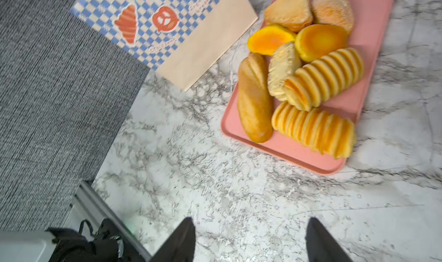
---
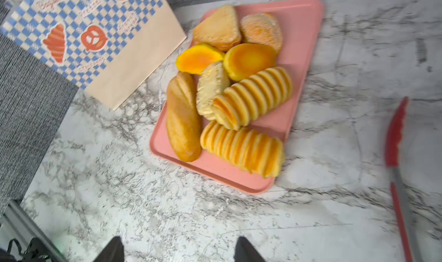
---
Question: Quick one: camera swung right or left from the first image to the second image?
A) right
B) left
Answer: A) right

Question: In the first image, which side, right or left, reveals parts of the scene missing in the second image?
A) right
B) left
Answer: B) left

